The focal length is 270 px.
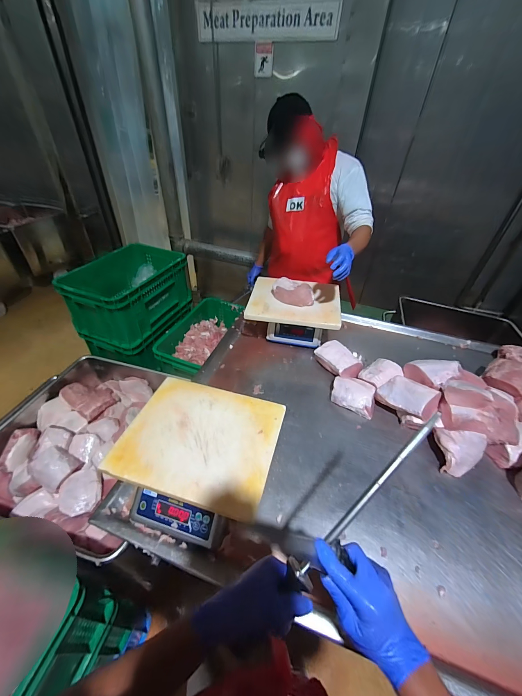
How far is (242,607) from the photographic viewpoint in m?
0.343

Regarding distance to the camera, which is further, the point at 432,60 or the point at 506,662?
the point at 432,60

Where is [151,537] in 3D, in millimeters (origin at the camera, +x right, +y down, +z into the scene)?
(-252, 436, 628)

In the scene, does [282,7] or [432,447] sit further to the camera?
[282,7]

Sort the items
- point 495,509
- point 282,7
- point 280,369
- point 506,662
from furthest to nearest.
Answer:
point 282,7 → point 280,369 → point 495,509 → point 506,662

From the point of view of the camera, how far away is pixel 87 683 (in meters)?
0.289

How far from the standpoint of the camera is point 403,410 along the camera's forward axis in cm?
87.8

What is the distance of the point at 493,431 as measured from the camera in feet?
2.596

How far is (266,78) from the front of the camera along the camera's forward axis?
1.830 meters

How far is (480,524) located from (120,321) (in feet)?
4.538

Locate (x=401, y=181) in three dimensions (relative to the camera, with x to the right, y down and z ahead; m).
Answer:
(1.082, -1.277, 2.101)

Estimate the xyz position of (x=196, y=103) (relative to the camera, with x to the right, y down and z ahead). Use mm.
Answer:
(-484, -1819, 2038)

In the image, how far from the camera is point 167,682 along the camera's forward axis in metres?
0.302

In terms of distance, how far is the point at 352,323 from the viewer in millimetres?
1340

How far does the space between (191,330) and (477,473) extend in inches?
51.00

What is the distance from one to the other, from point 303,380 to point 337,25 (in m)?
2.094

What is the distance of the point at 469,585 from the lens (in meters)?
0.604

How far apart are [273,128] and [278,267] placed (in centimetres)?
58.8

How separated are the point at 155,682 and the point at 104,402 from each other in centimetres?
101.4

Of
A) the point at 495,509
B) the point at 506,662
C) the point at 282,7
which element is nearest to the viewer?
the point at 506,662

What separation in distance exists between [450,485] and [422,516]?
13.7cm

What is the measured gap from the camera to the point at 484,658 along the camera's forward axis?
0.530 m

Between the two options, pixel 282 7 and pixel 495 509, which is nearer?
pixel 495 509
